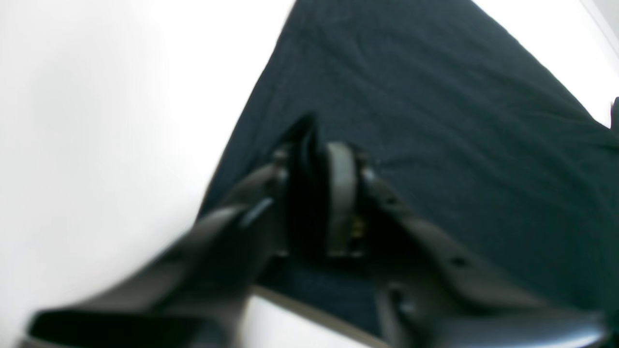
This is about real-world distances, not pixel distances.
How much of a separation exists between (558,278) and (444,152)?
168mm

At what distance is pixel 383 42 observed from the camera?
21.7 centimetres

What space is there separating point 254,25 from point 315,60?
0.047 metres

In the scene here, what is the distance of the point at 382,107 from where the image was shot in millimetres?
206

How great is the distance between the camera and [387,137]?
0.203m

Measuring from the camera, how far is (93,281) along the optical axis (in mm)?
126

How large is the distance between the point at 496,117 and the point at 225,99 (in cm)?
24.7

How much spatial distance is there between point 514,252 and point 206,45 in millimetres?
291

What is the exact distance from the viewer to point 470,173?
0.225m

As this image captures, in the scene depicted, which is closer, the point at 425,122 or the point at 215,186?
the point at 215,186

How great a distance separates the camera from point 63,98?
0.437 feet

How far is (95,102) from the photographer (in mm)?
138

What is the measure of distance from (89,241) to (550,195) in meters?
0.370

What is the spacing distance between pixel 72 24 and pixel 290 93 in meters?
0.125

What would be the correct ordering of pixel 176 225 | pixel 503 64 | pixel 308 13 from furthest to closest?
pixel 503 64, pixel 308 13, pixel 176 225

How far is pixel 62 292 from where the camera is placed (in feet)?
0.398

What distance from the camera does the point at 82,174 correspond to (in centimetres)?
13.1

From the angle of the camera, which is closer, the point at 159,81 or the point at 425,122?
the point at 159,81

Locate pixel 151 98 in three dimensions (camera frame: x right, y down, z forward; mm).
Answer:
(-92, -45, 148)

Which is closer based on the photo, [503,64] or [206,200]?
[206,200]

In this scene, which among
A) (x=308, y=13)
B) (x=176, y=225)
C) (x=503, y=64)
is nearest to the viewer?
(x=176, y=225)

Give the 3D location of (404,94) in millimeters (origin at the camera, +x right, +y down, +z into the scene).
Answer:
(74, -68, 217)

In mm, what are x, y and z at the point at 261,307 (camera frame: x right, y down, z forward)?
(-30, 74, 148)
